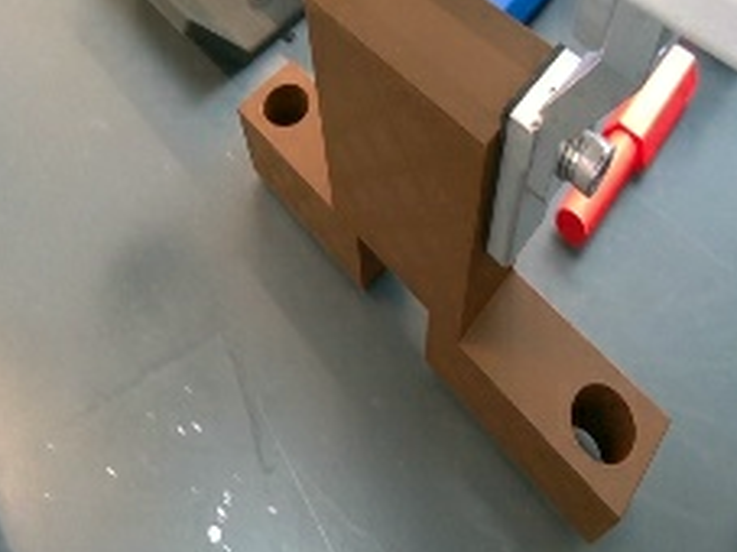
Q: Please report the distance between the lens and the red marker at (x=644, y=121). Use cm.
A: About 22.4 cm from the camera.
